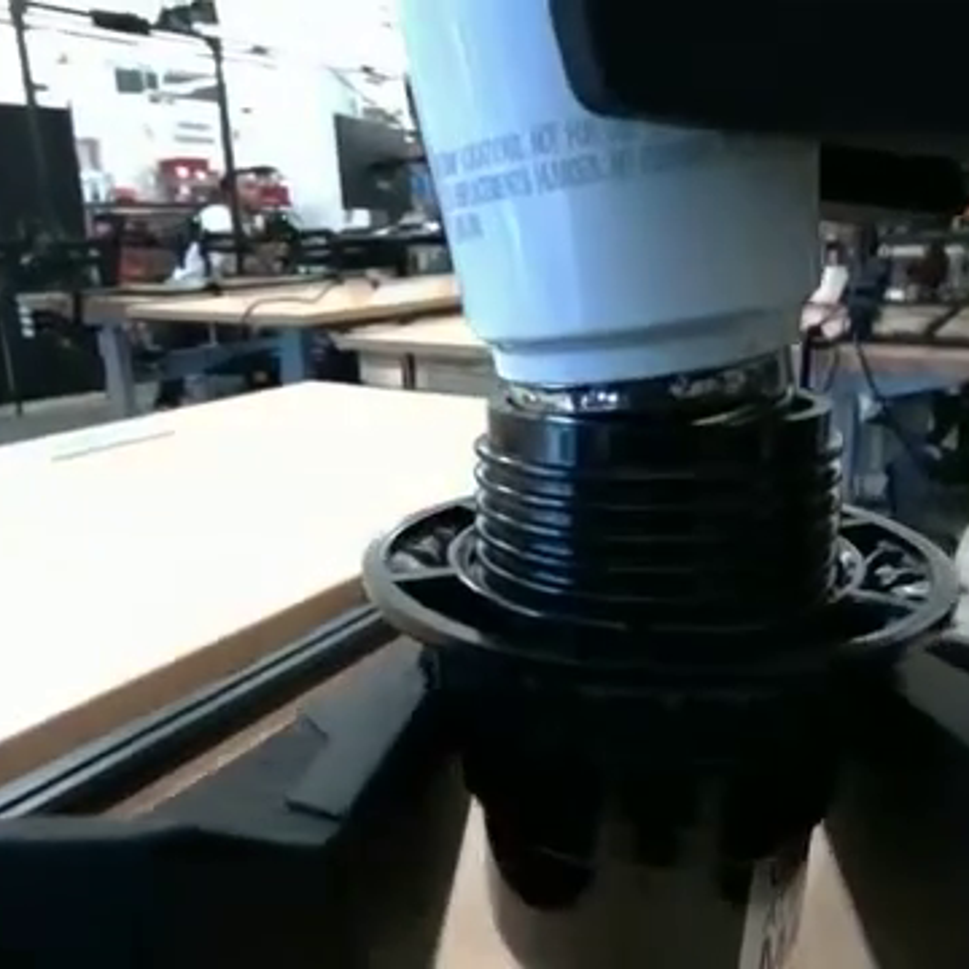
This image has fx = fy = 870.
Query: In the wrist cam view, is the black socket at pixel (650, 571) up or down from where the gripper points, and by how much? In mm, please.
Result: Should be 23 mm up.
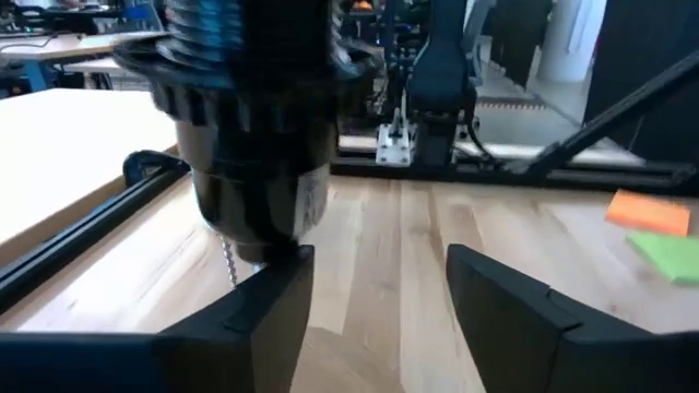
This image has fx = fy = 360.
Query: In the wrist cam view, is the black threaded socket at pixel (250, 130) up or down from where the gripper points, and by how much? In mm, please.
Result: Should be 45 mm up.
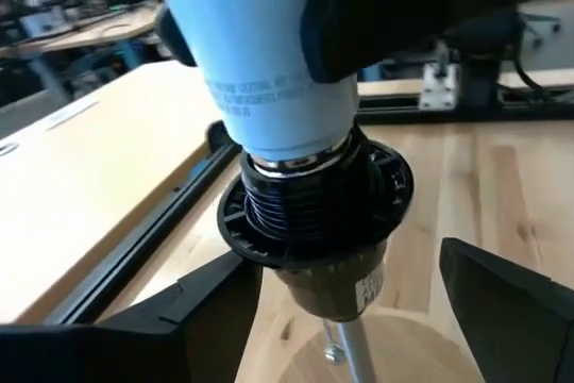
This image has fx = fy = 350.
Query: In the wrist cam view, is the black socket at pixel (315, 217) up or down from where the gripper points, and by how much? In mm, please.
Result: Should be 23 mm up.
